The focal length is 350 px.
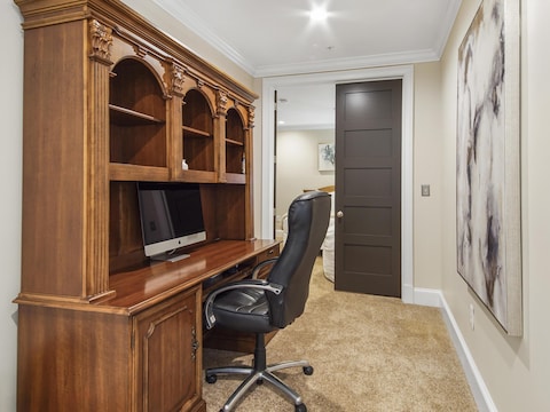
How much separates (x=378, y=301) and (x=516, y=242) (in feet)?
8.33

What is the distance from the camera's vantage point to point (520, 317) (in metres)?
1.27

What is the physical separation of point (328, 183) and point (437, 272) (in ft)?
13.0

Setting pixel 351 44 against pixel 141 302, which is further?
pixel 351 44

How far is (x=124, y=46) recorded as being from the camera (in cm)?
168

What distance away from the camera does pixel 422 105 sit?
11.7 ft

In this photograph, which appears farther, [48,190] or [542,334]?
[48,190]

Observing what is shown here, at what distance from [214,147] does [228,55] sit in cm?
146

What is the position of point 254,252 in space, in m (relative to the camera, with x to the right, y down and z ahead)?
(-0.14, 0.33, 2.51)

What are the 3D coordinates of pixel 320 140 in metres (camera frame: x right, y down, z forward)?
(0.97, -1.39, 7.38)

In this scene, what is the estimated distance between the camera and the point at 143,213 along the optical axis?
6.85 ft

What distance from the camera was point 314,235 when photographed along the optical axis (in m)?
1.83

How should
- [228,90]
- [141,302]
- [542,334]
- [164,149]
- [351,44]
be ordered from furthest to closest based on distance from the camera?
[351,44] > [228,90] > [164,149] > [141,302] > [542,334]

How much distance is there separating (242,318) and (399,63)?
309cm

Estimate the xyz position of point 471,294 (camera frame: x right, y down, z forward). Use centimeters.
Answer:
(119, 54, 207)

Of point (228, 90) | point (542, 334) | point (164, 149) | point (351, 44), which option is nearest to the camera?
point (542, 334)

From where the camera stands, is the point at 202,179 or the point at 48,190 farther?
the point at 202,179

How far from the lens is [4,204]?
1554 millimetres

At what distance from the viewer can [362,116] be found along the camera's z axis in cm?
384

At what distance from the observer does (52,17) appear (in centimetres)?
152

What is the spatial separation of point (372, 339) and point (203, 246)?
1.52 metres

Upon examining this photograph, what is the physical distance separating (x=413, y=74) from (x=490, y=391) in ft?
9.82

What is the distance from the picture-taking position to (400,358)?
2.41m
